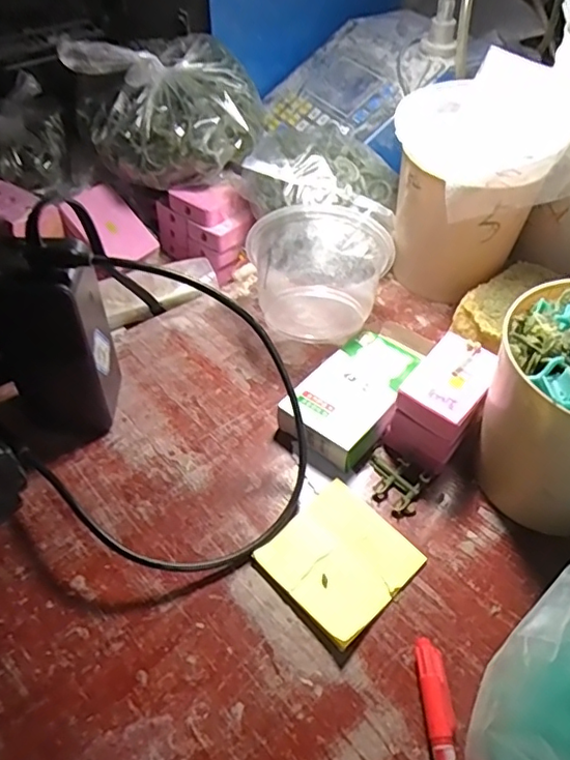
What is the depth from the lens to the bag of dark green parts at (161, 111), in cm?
51.3
